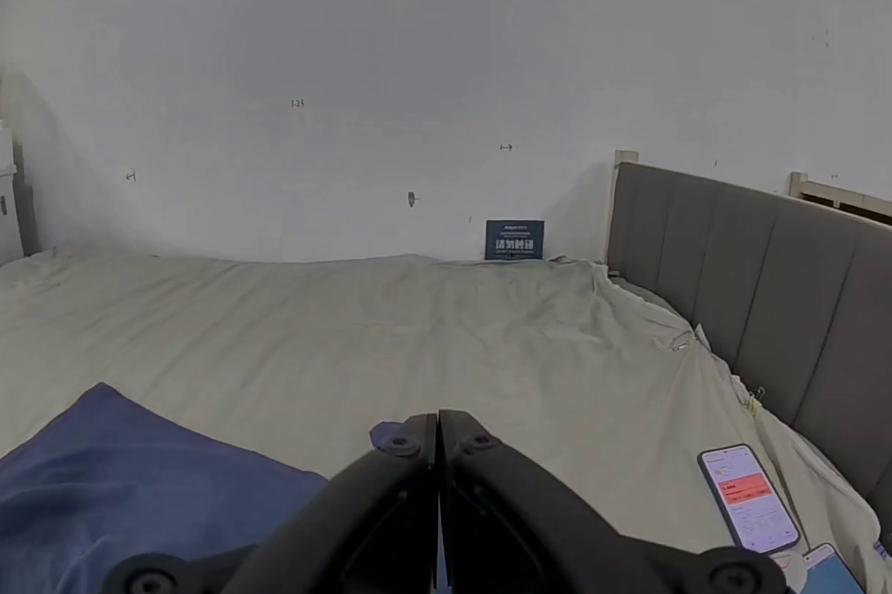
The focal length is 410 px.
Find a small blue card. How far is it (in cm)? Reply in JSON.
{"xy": [510, 238], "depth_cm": 123.0}
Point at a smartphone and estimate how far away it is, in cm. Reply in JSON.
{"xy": [756, 493], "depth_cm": 31.9}
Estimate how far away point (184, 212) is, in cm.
117.6
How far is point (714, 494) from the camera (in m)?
0.34
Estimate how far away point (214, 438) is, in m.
0.43
